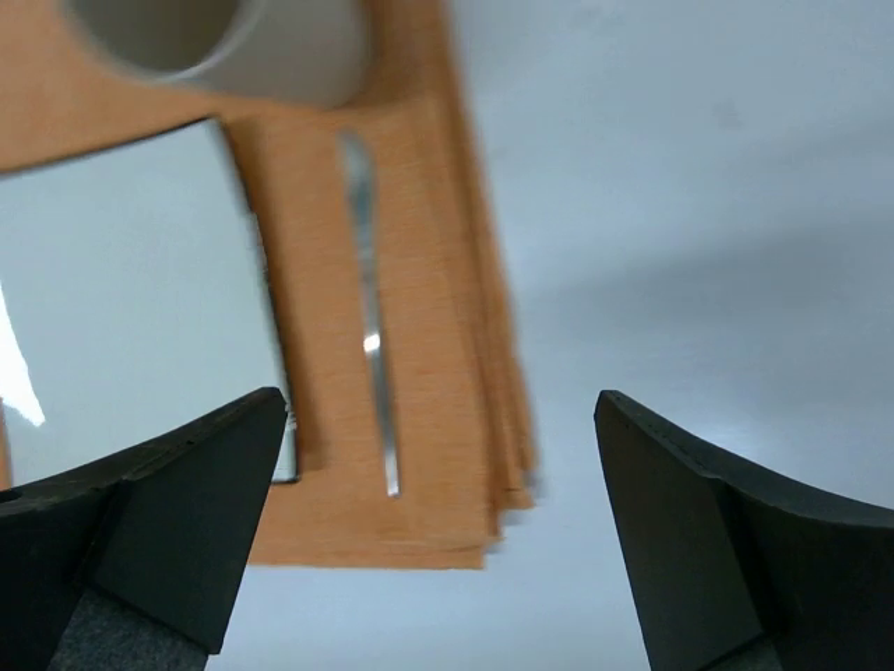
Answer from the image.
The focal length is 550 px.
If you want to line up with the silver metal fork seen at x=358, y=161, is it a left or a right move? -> left
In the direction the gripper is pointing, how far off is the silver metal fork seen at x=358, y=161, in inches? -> 7.3 inches
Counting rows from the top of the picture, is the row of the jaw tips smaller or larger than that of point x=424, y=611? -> smaller
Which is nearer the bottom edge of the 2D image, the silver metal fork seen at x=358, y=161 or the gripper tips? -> the gripper tips
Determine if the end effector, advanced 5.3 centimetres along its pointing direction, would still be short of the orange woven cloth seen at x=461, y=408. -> yes
